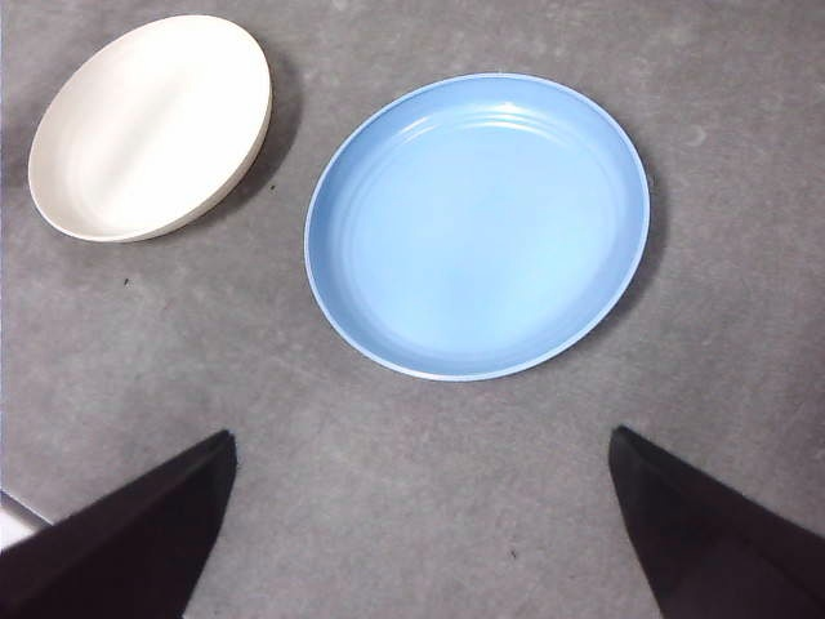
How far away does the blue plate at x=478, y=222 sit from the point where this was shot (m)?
approximately 0.355 metres
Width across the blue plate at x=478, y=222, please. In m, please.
approximately 0.197 metres
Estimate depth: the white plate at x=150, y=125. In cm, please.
approximately 45.1 centimetres
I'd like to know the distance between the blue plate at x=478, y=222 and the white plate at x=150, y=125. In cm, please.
approximately 27.8 centimetres
